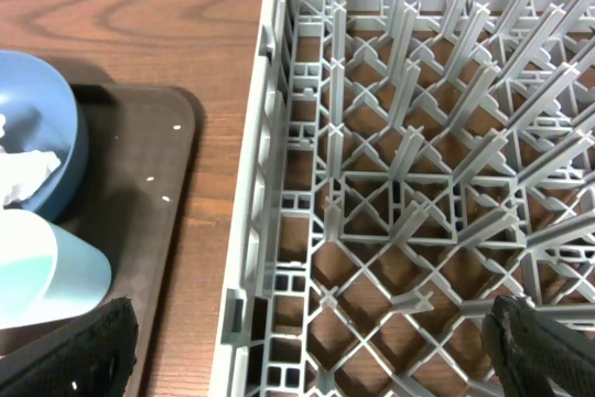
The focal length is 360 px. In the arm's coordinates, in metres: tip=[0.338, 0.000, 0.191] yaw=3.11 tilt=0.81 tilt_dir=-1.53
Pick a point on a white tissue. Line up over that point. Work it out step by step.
White tissue: pixel (1, 176)
Where the gripper would land: (322, 334)
Error right in the image ≈ -0.267 m
Error up in the image ≈ 0.119 m
Image right, in the arm's axes = (cos(yaw), sin(yaw)) = (cos(3.11), sin(3.11)) = (-1.000, 0.032)
Image up, in the arm's axes = (-sin(yaw), cos(yaw)) = (-0.032, -1.000)
Move = error right × image right + error up × image up = -0.267 × (-1.000, 0.032) + 0.119 × (-0.032, -1.000) = (0.263, -0.128) m
Target = tip + move = (0.338, 0.000) + (0.263, -0.128) = (0.601, -0.128) m
Length of the move = √(0.263² + (-0.128)²) = 0.292 m
Lined up before the move (within 0.02 m)? 0.292 ≥ 0.02, so no
